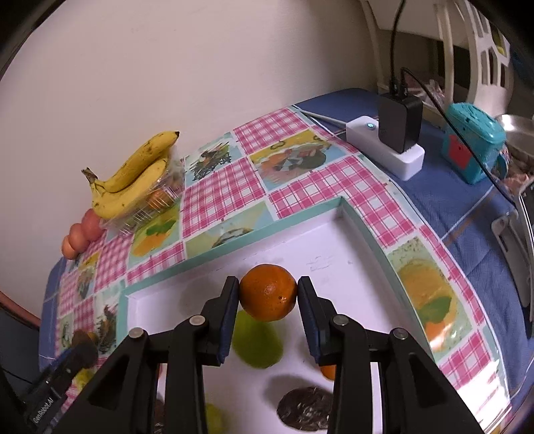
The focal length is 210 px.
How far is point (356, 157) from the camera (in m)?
0.228
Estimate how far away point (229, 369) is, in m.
0.151
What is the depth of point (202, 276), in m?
0.215
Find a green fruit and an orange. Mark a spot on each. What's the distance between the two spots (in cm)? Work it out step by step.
Green fruit: pixel (257, 341), depth: about 13.1 cm
Orange: pixel (268, 292), depth: about 10.5 cm
Difference across the image: about 4.7 cm
Depth difference = 13.1 - 10.5 = 2.6 cm
Straight-line distance = sqrt(difference across the image^2 + depth difference^2) = sqrt(4.7^2 + 2.6^2) = 5.4 cm
